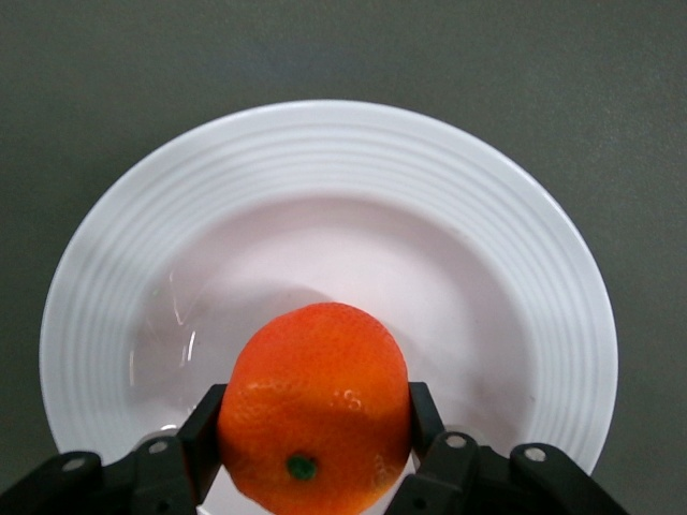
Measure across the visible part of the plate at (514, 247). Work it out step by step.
Actual size ≈ 19.8 cm
Opposite edges: (53, 278), (606, 289)
Size in pixels = √((606 − 53)² + (289 − 278)²) = 553 px
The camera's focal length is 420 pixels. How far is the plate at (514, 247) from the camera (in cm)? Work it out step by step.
Distance from the camera = focal length × actual size / size in pixels = 420 × 19.8 / 553 = 15.0 cm
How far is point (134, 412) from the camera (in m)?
0.174
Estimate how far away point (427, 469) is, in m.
0.097
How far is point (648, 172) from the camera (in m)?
0.172
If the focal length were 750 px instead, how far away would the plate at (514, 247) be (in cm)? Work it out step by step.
Distance from the camera = focal length × actual size / size in pixels = 750 × 19.8 / 553 = 26.9 cm
